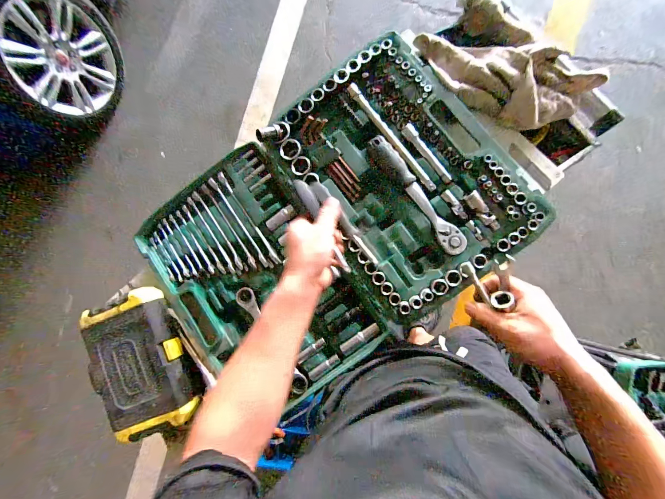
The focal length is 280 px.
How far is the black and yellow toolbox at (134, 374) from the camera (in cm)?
52.4
